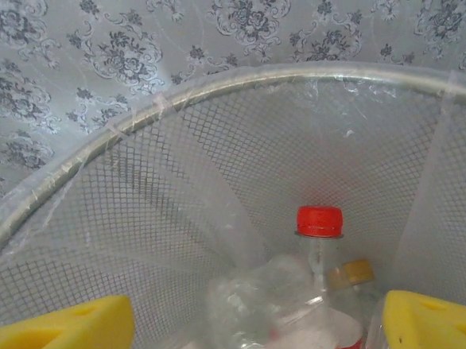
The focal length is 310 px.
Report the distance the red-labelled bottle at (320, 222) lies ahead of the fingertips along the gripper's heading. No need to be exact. The red-labelled bottle at (320, 222): 10 centimetres.
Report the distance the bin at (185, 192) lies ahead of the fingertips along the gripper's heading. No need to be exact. The bin at (185, 192): 10 centimetres.
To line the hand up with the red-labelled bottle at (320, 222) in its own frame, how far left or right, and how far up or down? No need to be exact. Shift 4 centimetres right and 3 centimetres down.
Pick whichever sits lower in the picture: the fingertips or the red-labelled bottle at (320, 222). In the picture, the fingertips appear lower than the red-labelled bottle at (320, 222).
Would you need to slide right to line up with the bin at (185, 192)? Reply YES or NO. NO.
